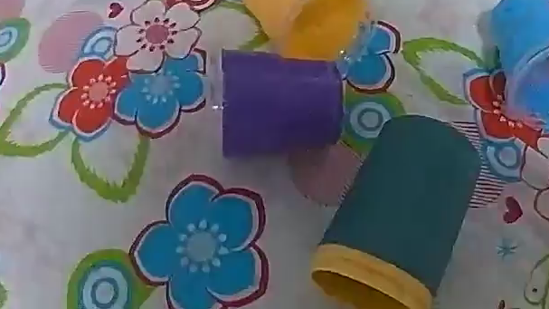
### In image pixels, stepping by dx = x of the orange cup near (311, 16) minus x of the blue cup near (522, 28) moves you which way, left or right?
left

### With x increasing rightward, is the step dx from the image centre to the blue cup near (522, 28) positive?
yes

